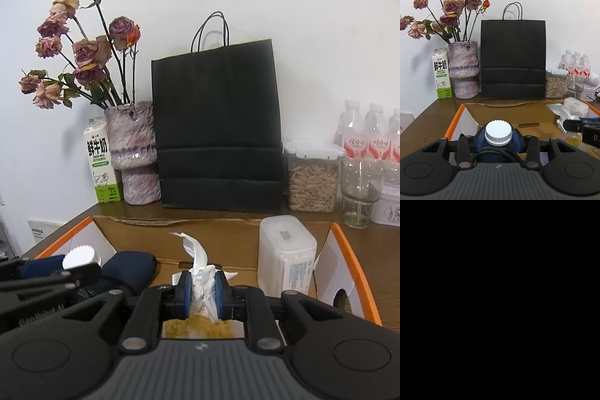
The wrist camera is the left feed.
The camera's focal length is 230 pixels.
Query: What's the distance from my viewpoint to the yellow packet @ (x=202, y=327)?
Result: 13.6 cm
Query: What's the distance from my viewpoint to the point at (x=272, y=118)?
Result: 37.2 cm
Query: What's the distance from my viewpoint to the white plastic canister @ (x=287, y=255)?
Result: 17.9 cm
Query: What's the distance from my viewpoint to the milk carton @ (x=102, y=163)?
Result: 56.6 cm
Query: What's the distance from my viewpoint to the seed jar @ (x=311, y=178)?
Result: 39.2 cm
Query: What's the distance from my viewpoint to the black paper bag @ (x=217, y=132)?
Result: 42.5 cm
